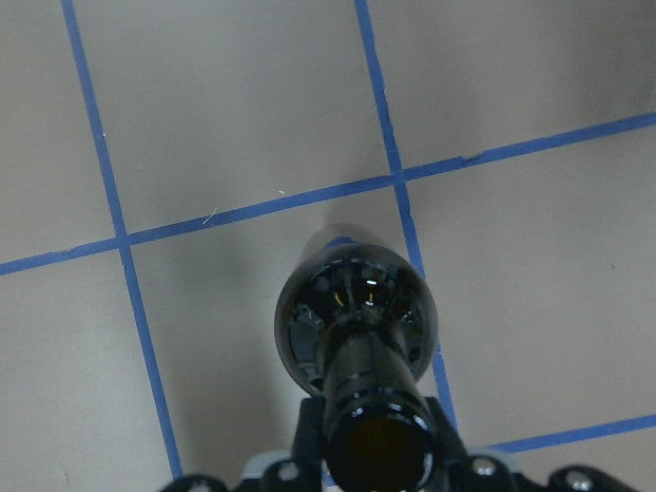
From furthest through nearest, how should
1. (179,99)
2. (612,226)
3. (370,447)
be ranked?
(179,99), (612,226), (370,447)

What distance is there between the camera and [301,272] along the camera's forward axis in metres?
0.212

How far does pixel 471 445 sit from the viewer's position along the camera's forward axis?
405 millimetres

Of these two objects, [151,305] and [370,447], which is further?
[151,305]

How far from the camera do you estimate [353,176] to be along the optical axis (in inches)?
15.80

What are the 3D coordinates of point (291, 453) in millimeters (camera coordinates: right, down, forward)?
(-9, 52, 123)

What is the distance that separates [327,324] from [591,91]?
1.048 feet

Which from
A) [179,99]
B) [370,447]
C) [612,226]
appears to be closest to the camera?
[370,447]

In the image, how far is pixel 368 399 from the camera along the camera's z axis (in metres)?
0.127

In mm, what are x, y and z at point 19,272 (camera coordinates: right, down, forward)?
(-272, 24, 434)

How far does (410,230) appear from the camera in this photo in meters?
0.400

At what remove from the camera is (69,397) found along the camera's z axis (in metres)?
0.436

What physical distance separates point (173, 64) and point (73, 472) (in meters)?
0.369

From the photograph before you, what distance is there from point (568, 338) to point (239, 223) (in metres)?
0.287

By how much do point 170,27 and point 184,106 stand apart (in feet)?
0.216

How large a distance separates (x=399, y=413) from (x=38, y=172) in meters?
0.418

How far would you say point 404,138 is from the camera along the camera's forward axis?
39.6cm

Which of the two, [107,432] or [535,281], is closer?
[535,281]

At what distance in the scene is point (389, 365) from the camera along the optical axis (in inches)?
5.79

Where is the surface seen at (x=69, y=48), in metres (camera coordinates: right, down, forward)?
(-0.221, -0.169, 0.418)

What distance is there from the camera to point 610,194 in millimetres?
384

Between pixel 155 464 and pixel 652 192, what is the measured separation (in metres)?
0.474

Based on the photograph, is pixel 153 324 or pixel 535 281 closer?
pixel 535 281
